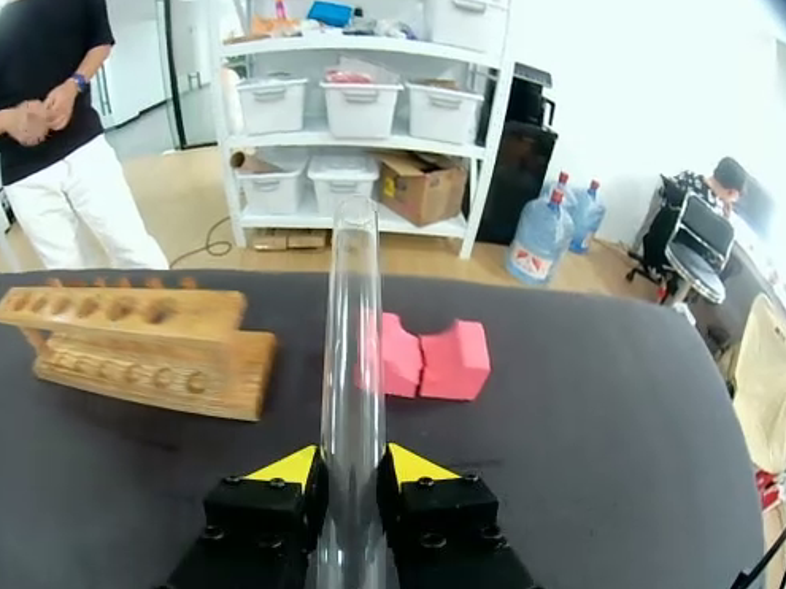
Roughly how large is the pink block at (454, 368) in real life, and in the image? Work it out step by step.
Real size ≈ 5.3 cm
Opposite edges: (454, 323), (454, 399)
Size in pixels = 399 - 323 = 76 px
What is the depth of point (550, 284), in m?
1.539
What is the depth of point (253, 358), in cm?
22.9
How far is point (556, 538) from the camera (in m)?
0.160
